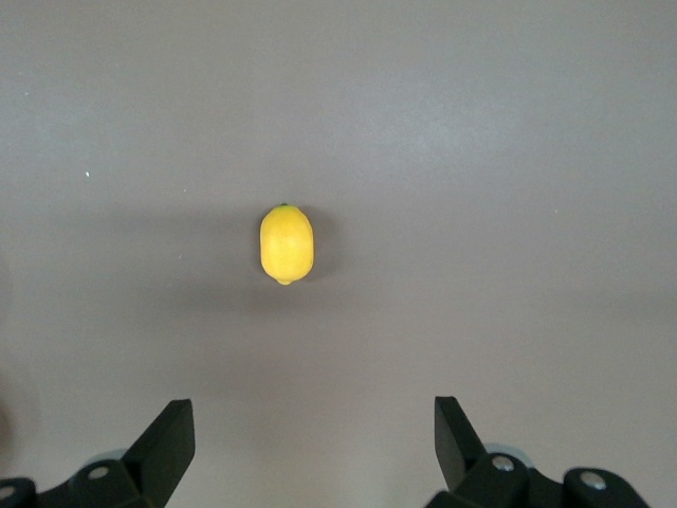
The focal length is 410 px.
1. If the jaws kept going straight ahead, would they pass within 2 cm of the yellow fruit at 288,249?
nope
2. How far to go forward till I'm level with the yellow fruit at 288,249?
11.0 in more.
